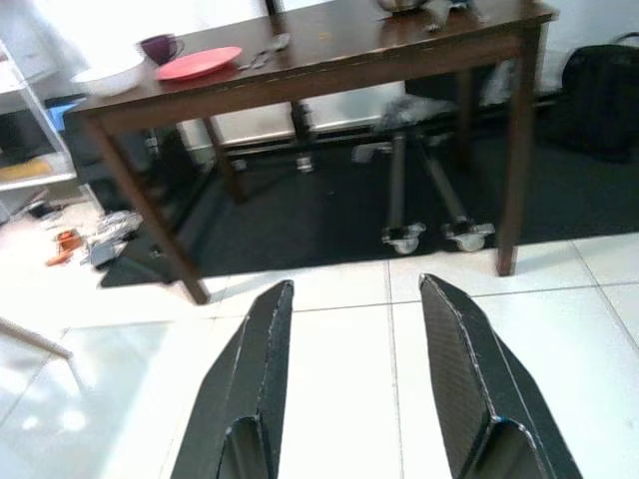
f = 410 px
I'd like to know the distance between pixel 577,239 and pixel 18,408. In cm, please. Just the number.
160
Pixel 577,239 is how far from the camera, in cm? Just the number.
114
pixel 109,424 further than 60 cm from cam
yes
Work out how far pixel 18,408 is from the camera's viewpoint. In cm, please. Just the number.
109
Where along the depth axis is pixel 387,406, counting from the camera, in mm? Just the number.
860
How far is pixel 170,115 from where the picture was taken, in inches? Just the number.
34
